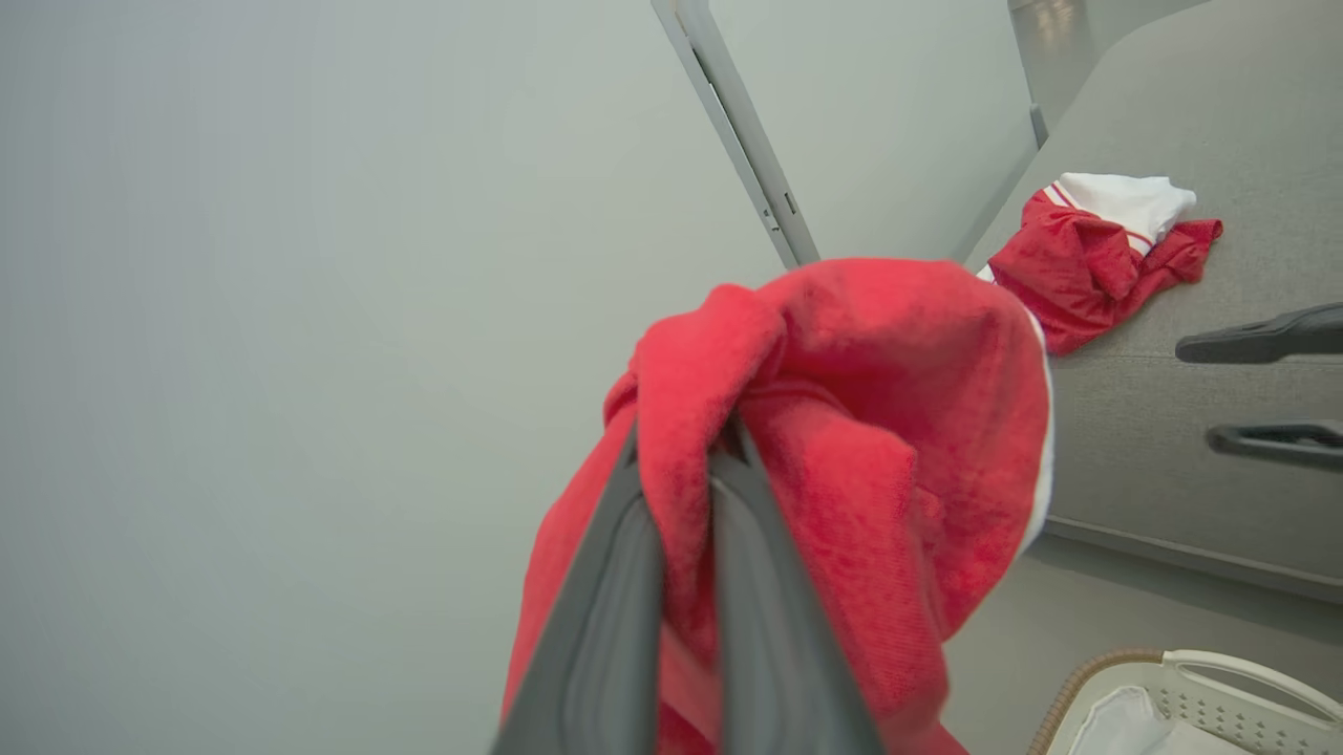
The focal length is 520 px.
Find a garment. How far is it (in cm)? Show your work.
Pixel: (1098, 253)
Edge pixels: (1044, 189), (1147, 299)
Size in pixels = sqrt((1147 - 1044)**2 + (299 - 189)**2) = 151 px
Physical size ~ 13.0 cm
Depth = focal length * physical size / size in pixels = 520 * 13.0 / 151 = 44.8 cm
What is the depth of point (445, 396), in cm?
47.6
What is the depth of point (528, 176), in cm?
51.5
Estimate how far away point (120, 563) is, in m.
0.334
